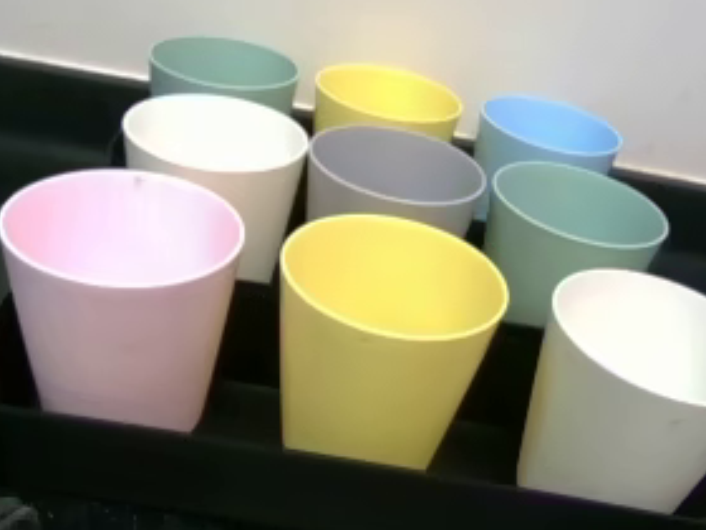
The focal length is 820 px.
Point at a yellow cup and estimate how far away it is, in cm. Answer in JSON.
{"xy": [392, 288], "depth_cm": 31.2}
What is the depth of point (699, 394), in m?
0.284
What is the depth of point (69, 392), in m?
0.265
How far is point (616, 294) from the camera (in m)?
0.289
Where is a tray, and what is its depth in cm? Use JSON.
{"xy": [447, 511], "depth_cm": 27.9}
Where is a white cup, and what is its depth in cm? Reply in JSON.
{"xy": [661, 336], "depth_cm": 29.1}
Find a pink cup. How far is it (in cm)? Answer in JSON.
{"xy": [122, 238], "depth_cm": 29.8}
